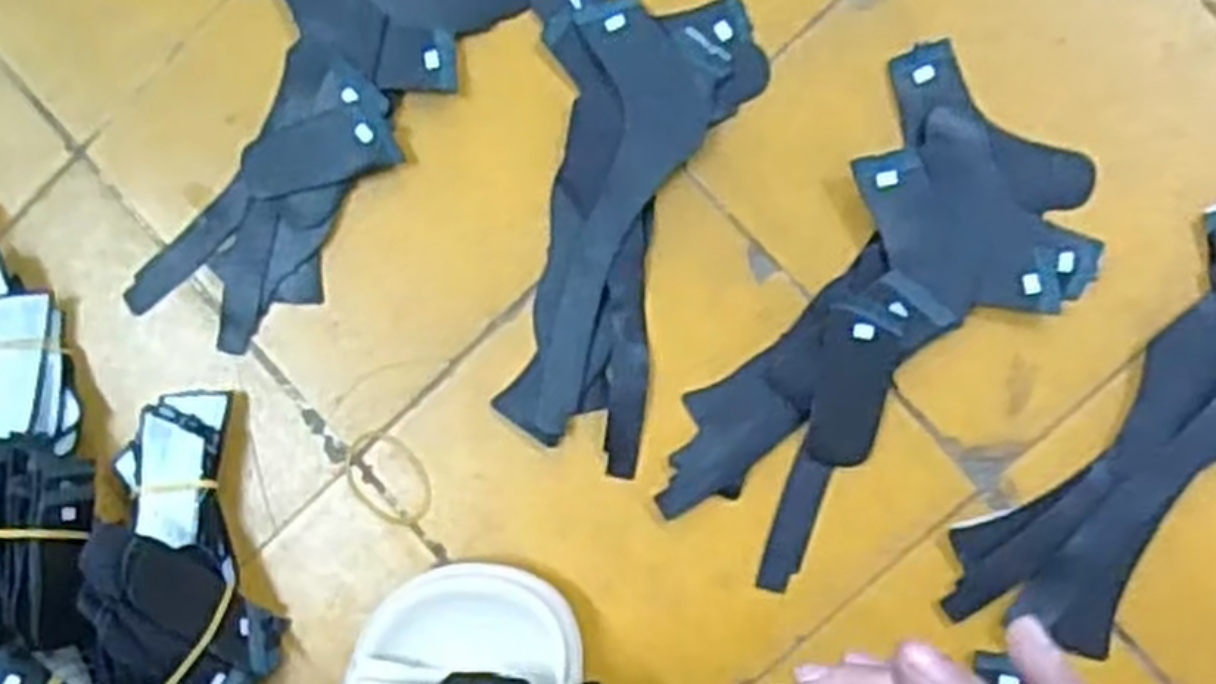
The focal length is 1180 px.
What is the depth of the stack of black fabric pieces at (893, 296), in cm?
51.3
